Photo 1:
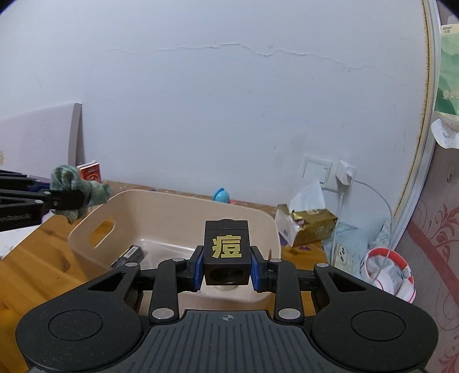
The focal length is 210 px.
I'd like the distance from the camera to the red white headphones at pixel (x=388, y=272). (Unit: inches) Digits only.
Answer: 15.8
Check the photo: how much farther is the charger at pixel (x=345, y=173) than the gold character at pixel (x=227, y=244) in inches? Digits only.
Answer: 15.0
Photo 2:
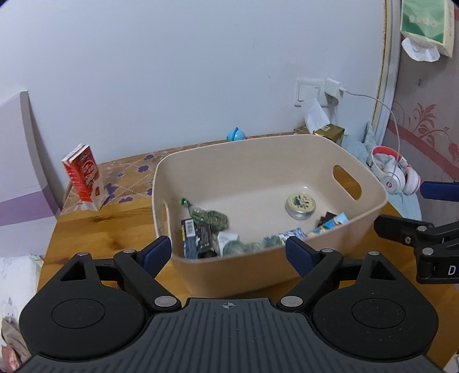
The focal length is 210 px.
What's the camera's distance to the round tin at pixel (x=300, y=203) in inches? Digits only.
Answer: 14.1
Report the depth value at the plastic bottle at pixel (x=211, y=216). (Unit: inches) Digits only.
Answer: 12.8
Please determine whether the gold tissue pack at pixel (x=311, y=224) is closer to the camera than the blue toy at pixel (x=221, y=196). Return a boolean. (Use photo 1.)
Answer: True
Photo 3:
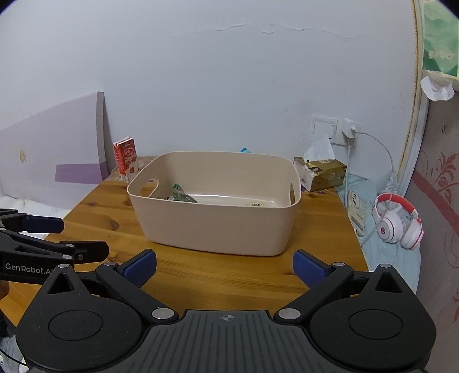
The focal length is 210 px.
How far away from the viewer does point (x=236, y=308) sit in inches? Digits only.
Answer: 11.3
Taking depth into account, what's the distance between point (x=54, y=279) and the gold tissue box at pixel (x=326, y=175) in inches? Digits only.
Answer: 23.0
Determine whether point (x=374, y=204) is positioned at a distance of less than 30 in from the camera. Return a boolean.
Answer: True
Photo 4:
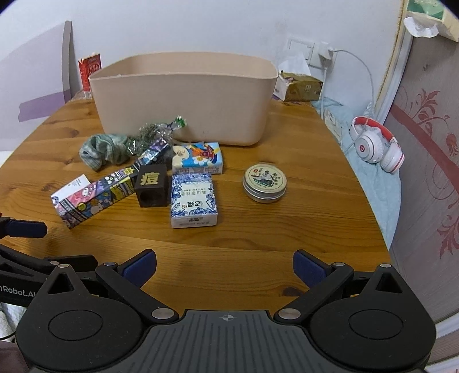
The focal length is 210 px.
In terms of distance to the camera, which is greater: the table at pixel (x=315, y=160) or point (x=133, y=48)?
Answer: point (x=133, y=48)
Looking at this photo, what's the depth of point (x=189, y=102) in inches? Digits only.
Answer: 10.1
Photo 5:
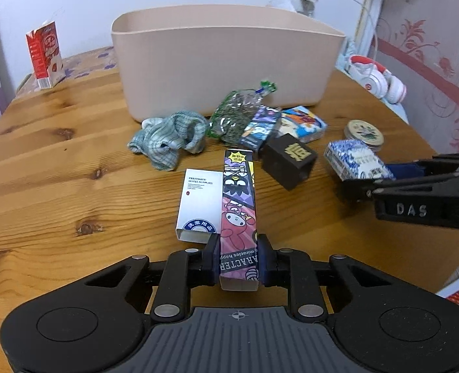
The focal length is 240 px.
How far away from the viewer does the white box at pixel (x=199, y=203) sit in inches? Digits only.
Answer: 6.8
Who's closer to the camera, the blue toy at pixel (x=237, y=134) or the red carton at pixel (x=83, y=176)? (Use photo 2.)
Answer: red carton
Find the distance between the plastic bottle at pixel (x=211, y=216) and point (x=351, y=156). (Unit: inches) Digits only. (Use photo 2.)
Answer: 9.6
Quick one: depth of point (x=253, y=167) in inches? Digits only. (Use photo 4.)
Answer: 10.4
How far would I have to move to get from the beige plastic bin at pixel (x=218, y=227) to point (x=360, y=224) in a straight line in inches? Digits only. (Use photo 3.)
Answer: 16.9
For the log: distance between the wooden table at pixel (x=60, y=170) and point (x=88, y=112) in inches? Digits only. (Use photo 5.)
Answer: 4.5
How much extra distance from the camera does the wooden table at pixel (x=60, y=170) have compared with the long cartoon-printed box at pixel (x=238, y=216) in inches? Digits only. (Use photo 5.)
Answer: 2.6
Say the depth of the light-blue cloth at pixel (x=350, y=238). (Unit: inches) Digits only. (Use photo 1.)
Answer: 22.6
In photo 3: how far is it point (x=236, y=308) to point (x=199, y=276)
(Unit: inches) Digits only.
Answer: 3.3
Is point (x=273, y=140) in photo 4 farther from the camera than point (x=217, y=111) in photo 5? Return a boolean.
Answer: True
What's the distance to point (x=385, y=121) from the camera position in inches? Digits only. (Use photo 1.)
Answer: 18.8
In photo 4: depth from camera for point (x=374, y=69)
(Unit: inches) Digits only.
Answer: 20.6
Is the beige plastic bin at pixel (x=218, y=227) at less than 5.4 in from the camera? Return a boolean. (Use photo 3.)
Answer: False
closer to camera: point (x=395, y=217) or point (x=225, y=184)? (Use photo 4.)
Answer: point (x=225, y=184)
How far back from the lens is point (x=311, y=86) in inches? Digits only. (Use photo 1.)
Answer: 19.0
